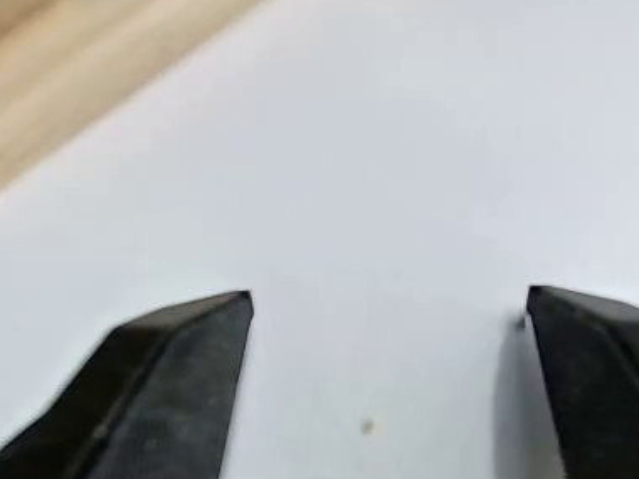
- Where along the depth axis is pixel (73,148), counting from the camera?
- 6.6 inches
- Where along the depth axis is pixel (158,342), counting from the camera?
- 2.8 inches
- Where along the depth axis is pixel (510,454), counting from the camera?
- 3.3 inches
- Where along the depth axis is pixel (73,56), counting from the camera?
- 6.5 inches
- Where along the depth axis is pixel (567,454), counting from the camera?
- 2.8 inches
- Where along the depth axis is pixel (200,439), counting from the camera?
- 3.0 inches
